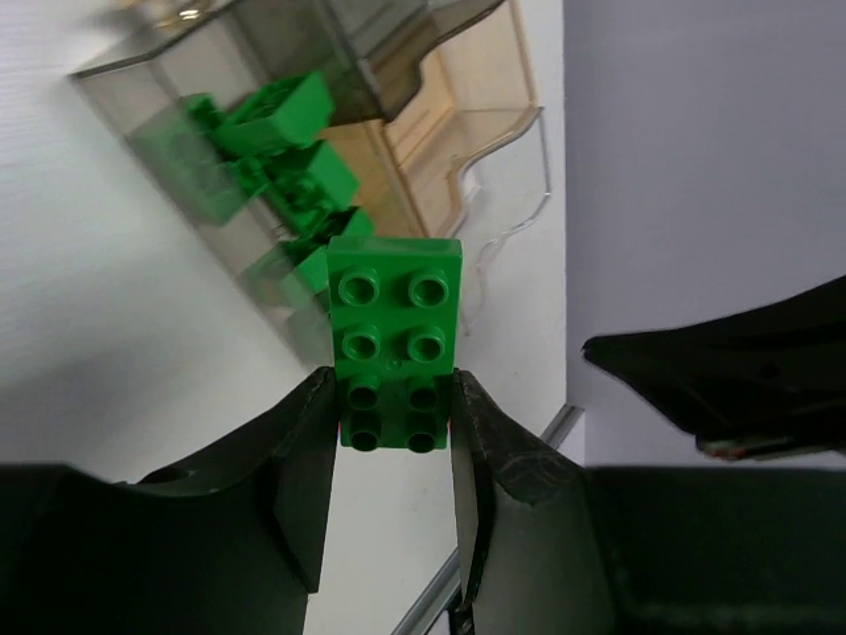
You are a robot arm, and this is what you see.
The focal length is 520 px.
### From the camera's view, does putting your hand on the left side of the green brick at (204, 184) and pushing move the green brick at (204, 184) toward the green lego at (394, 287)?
yes

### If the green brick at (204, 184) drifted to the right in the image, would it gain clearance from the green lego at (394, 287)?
no

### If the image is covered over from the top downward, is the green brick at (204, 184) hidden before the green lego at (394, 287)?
yes

